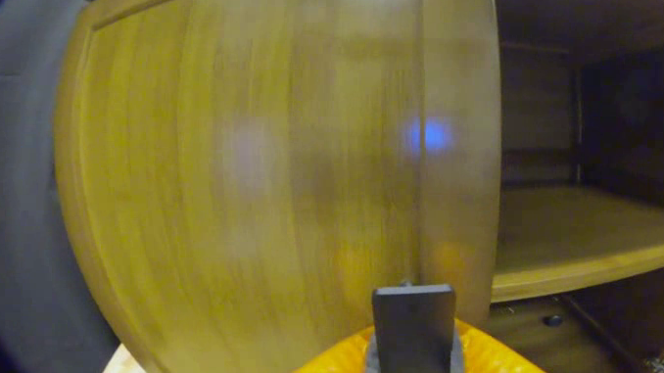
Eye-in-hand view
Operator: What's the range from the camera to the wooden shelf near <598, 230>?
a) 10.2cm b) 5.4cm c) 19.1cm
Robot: c)
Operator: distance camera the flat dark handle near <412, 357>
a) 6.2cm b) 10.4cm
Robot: b)
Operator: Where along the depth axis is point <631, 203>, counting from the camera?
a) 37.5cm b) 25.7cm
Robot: b)
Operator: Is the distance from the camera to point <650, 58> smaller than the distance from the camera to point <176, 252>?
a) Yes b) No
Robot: b)
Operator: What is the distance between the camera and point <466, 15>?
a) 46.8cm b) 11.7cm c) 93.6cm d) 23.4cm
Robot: b)
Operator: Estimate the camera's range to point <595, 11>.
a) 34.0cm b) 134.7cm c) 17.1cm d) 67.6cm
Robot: c)
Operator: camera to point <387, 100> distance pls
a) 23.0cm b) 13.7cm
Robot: b)
